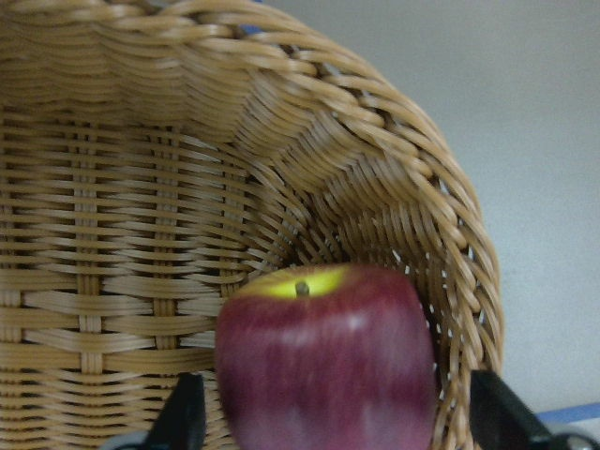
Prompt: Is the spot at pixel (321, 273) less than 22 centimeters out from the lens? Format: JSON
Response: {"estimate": true}

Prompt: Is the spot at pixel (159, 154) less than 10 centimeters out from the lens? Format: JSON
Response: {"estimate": false}

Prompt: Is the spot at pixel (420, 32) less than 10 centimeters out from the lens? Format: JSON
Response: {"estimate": false}

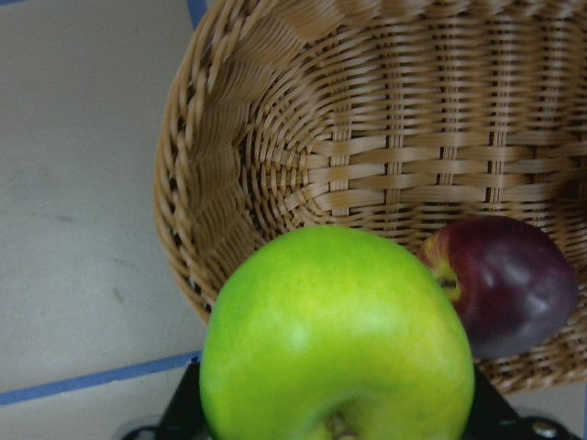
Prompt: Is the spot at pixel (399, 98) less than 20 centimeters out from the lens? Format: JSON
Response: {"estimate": false}

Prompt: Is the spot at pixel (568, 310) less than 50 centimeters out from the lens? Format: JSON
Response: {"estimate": true}

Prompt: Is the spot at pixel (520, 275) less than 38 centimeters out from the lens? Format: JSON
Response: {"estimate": true}

